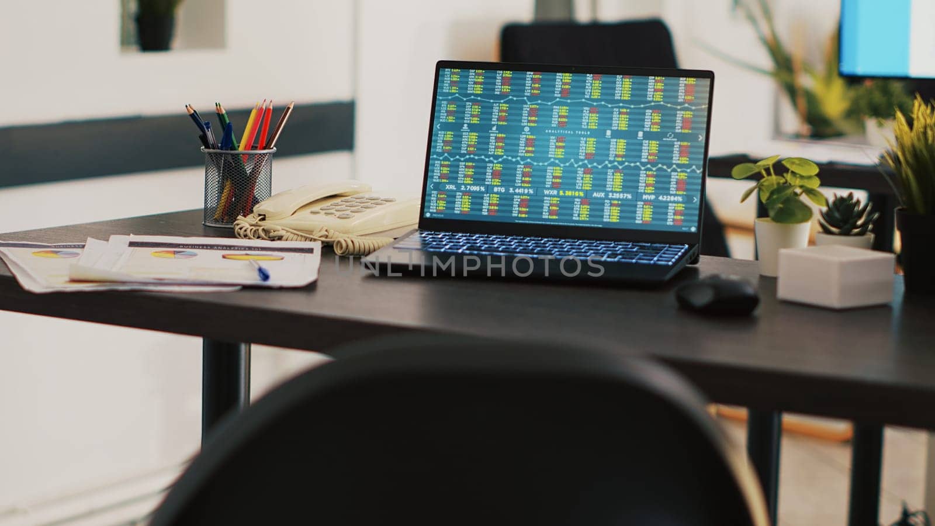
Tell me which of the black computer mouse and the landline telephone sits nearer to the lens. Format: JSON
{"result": "black computer mouse"}
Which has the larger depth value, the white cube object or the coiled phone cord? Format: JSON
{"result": "coiled phone cord"}
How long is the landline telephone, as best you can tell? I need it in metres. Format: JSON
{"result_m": 0.22}
